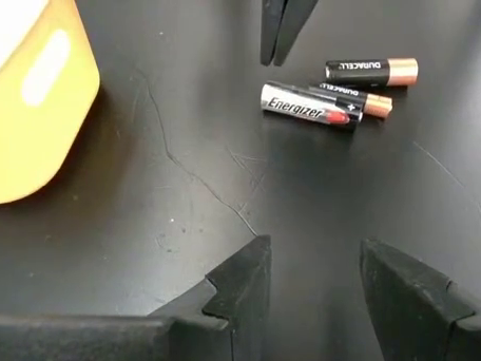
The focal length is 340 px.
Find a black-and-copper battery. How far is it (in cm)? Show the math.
Location: (392, 72)
Endpoints: (325, 72), (417, 72)
Span in pixels = 417 - 325 = 92 px
Real span ~ 5.2 cm
Depth = focal length * real span / span in pixels = 340 * 5.2 / 92 = 19.2 cm
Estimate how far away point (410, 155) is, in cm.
18.0
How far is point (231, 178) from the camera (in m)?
0.168
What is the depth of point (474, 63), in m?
0.216
